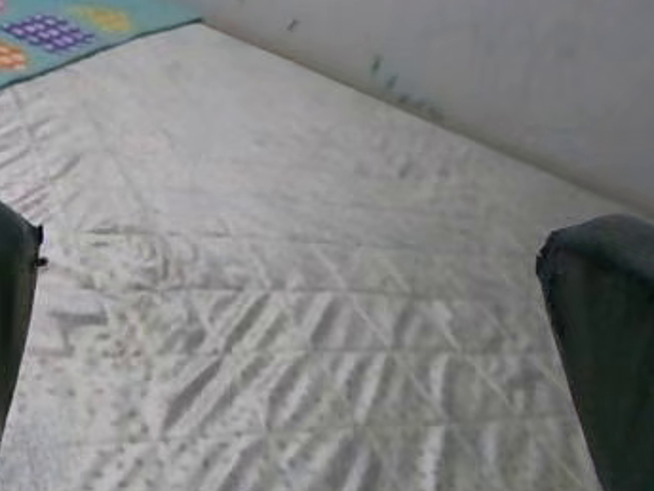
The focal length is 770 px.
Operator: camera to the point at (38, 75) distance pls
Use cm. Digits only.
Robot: 103.4
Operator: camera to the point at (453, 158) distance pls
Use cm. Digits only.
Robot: 132.9
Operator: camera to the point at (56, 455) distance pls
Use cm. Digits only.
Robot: 52.8
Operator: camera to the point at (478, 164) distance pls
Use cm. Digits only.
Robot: 134.2
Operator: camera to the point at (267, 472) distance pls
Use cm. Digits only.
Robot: 59.3
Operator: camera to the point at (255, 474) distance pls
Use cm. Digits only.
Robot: 58.7
